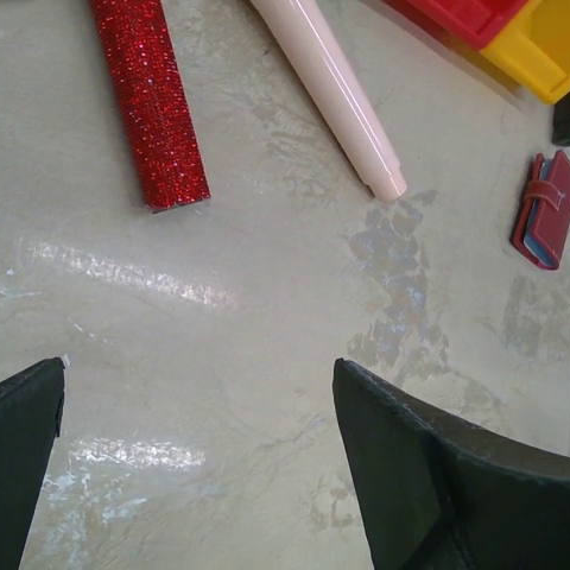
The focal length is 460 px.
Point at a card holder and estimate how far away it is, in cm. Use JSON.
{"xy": [549, 198], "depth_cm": 46.0}
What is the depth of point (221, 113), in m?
0.311
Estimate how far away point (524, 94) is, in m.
0.478
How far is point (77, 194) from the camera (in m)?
0.268
